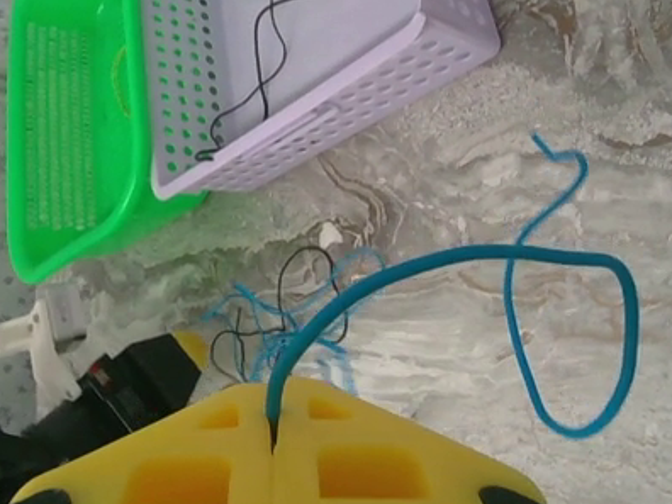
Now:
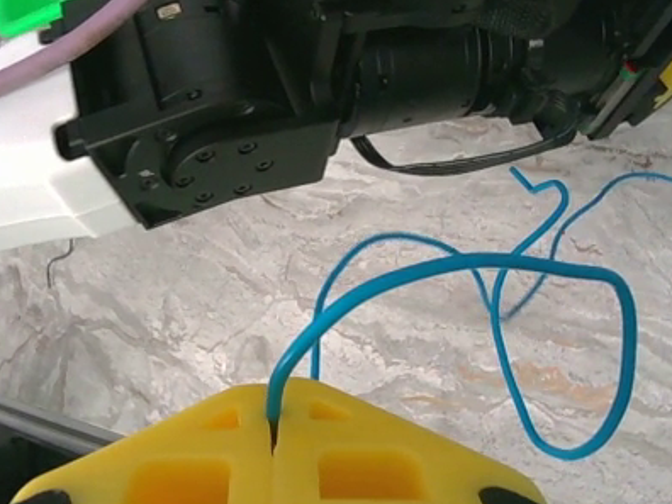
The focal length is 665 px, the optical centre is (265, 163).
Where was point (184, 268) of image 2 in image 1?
hidden
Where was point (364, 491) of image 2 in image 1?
on the gripper
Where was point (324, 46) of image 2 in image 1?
moved
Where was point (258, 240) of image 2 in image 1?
hidden
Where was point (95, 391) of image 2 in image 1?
out of view
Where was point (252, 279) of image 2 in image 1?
hidden
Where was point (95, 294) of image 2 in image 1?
out of view
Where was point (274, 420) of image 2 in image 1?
on the gripper
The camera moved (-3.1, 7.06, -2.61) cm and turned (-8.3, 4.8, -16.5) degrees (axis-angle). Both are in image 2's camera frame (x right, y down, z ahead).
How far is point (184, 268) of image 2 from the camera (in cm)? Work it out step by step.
Same point in image 1: hidden, so can't triangulate
Depth by eye ≈ 51.2 cm
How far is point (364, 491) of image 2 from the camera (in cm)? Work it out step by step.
Same point in image 1: it moves with the camera, so can't triangulate
Depth by eye ≈ 7.3 cm
